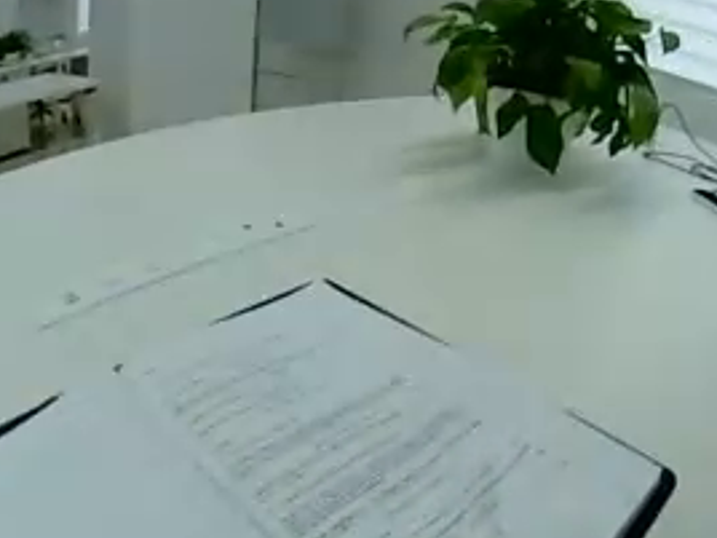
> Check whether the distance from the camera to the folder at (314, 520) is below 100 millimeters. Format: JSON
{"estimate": false}
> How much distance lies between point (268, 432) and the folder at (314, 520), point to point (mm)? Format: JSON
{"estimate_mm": 68}
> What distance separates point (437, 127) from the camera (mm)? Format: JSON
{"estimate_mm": 1127}
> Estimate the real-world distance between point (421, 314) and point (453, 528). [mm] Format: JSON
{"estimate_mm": 215}
